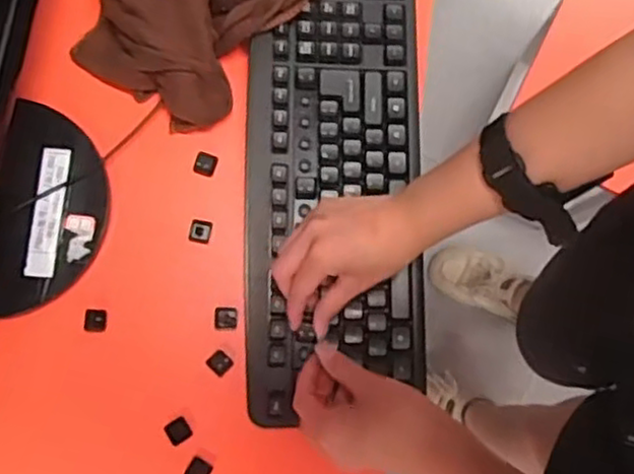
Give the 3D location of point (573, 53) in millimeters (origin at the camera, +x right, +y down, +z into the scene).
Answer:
(408, -292, 1076)

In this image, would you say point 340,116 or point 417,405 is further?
point 340,116

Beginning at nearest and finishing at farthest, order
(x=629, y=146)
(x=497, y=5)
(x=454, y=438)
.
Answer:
(x=629, y=146) < (x=454, y=438) < (x=497, y=5)

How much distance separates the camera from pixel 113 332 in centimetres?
57.2

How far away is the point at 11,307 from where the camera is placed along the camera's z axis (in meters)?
0.571

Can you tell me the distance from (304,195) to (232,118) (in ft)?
0.323

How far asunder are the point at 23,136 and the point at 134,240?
0.420 ft

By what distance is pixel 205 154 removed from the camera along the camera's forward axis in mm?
592

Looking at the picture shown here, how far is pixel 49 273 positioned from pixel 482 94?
42.80 inches

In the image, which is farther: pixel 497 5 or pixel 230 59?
pixel 497 5

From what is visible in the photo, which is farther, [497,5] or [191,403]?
[497,5]

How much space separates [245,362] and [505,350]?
2.960ft

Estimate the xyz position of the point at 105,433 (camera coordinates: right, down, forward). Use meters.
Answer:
(-0.166, 0.154, 0.559)

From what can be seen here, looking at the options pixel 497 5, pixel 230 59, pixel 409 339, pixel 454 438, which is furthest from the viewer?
pixel 497 5

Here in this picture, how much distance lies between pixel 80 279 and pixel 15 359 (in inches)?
3.20

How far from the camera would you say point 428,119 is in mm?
1426

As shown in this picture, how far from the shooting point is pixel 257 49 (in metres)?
0.590

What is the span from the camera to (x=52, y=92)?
1.973 feet

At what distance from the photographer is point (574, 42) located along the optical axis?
42.34 inches

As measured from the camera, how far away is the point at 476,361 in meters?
1.361

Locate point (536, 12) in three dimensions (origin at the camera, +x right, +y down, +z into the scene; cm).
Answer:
(48.6, -49.5, 149.4)

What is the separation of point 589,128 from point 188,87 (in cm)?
32.2

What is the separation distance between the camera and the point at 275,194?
0.564 metres
